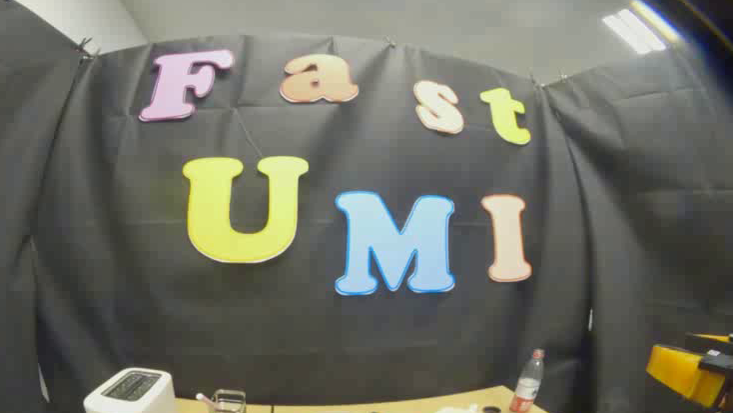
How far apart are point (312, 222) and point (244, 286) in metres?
0.214

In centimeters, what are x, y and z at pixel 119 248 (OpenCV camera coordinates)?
(-54.4, 8.3, 55.0)

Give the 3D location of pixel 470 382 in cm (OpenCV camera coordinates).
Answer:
(31.2, 50.4, 70.7)

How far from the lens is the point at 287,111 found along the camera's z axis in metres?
0.727

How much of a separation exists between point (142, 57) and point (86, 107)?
22.7cm

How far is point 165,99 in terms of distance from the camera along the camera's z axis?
648 mm

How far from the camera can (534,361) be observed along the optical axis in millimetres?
581

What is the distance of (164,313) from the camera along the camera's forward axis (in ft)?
1.796

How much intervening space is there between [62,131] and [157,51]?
371 mm

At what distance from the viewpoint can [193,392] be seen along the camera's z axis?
1.704ft

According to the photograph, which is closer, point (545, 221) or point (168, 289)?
point (168, 289)

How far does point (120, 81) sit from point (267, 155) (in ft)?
1.703

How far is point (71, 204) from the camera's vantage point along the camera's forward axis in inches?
20.83

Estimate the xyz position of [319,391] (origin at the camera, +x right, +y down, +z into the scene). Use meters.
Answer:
(-0.088, 0.466, 0.597)

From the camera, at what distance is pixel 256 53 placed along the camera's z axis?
74.6 cm

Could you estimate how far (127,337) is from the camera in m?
0.506

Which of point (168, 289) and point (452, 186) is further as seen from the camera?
point (452, 186)

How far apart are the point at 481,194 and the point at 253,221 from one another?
1.898ft

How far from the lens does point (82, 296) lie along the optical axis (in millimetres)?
493

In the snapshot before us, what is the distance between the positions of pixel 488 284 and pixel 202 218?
2.364ft
